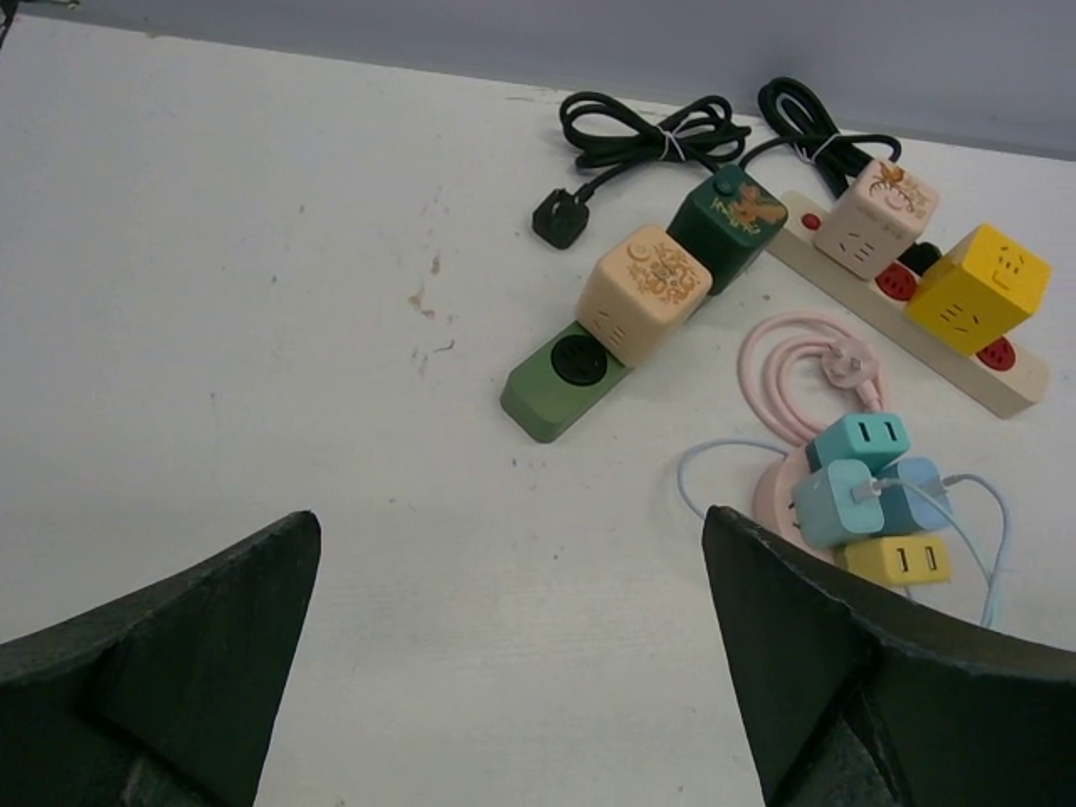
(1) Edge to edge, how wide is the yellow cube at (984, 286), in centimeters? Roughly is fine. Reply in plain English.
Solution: A gripper closing on the yellow cube at (984, 286) needs an opening of about 7 cm.
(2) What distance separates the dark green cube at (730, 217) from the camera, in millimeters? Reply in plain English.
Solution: The z-distance from the camera to the dark green cube at (730, 217) is 417 mm.
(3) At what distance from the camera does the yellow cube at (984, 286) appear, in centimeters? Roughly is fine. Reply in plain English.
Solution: The distance between the lens and the yellow cube at (984, 286) is 44 cm.
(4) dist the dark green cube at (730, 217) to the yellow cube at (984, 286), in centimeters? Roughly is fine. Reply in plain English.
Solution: Taking depth into account, the dark green cube at (730, 217) and the yellow cube at (984, 286) are 19 cm apart.
